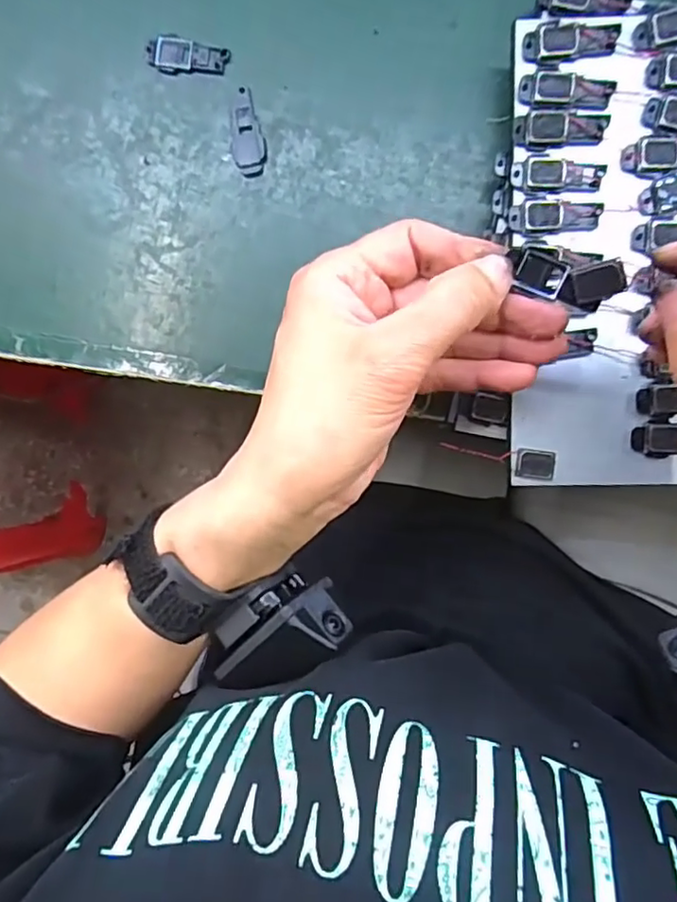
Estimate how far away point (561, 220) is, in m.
0.267
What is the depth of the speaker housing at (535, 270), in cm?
22.2
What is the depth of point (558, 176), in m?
0.265
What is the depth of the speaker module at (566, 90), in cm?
26.3
